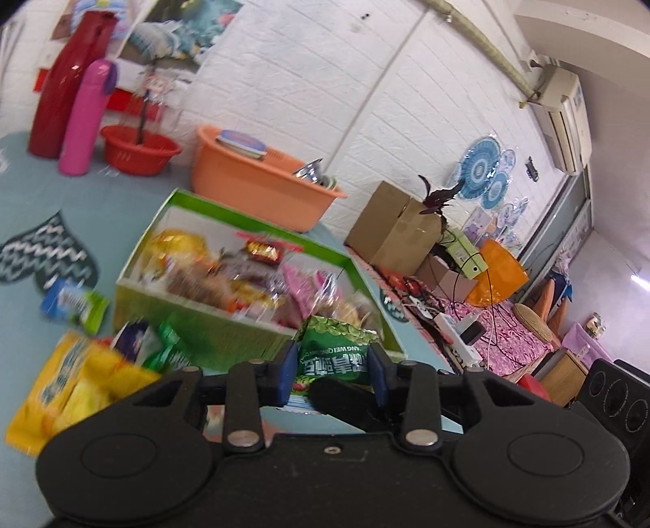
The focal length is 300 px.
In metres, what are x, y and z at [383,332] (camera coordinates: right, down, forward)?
(0.056, 0.060, 0.326)

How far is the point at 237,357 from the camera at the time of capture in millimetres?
233

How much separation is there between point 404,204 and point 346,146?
239 millimetres

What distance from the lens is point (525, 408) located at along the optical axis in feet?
0.207

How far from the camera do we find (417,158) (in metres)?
0.937

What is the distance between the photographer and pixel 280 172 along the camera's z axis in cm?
47.5

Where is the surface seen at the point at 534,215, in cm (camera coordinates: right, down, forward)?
(134.3, -42.1, 165.6)

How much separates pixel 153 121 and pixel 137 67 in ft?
0.432

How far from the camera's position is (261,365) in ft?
0.329

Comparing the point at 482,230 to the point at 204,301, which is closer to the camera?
the point at 204,301

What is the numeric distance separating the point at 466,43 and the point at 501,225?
105.4 cm

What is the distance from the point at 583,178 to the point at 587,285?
145.0cm

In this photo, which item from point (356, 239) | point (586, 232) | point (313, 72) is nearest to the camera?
point (313, 72)

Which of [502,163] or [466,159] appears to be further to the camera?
[502,163]

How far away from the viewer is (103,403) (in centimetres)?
12.1

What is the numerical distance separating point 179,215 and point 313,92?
1.679 ft

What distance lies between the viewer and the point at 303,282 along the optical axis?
1.076ft

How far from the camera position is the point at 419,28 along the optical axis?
0.617 m

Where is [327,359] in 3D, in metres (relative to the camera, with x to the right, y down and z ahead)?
(-0.002, 0.038, 0.137)

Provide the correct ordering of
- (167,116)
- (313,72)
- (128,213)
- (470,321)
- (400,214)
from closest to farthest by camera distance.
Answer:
(128,213), (167,116), (313,72), (470,321), (400,214)

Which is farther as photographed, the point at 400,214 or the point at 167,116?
the point at 400,214

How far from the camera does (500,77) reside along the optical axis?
841mm

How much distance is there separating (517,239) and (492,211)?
53.1cm
